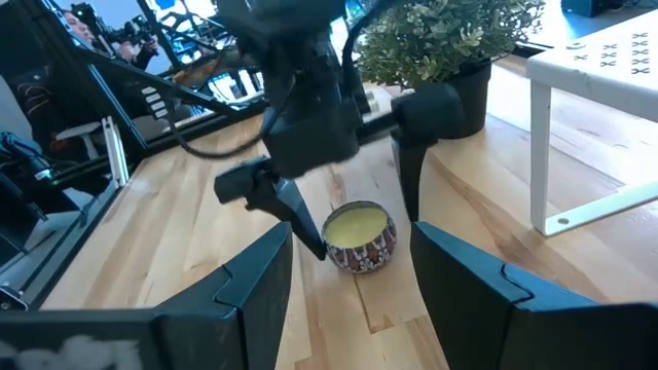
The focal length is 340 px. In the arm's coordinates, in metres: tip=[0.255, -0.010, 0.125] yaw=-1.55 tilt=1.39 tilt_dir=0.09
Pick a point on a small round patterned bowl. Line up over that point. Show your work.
Small round patterned bowl: pixel (360, 227)
Going straight down, the gripper lands: below the image
Error right in the image ≈ -0.021 m
Error up in the image ≈ 0.134 m
Image right, in the arm's axes = (cos(yaw), sin(yaw)) = (cos(-1.55), sin(-1.55)) = (0.021, -1.000)
Image up, in the arm's axes = (-sin(yaw), cos(yaw)) = (1.000, 0.021)
Move = error right × image right + error up × image up = -0.021 × (0.021, -1.000) + 0.134 × (1.000, 0.021) = (0.134, 0.024) m
Target = tip + move = (0.255, -0.010) + (0.134, 0.024) = (0.389, 0.014) m
Length of the move = √(0.134² + 0.024²) = 0.136 m
Already lined up (within 0.02 m)? 0.136 ≥ 0.02, so no
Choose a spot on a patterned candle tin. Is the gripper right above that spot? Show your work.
Patterned candle tin: pixel (360, 260)
Going straight down, the gripper lands: below the image
Error right in the image ≈ -0.027 m
Error up in the image ≈ 0.110 m
Image right, in the arm's axes = (cos(yaw), sin(yaw)) = (cos(-1.55), sin(-1.55)) = (0.021, -1.000)
Image up, in the arm's axes = (-sin(yaw), cos(yaw)) = (1.000, 0.021)
Move = error right × image right + error up × image up = -0.027 × (0.021, -1.000) + 0.110 × (1.000, 0.021) = (0.109, 0.029) m
Target = tip + move = (0.255, -0.010) + (0.109, 0.029) = (0.364, 0.019) m
Length of the move = √(0.109² + 0.029²) = 0.113 m
Lined up (within 0.02 m)? 0.113 ≥ 0.02, so no
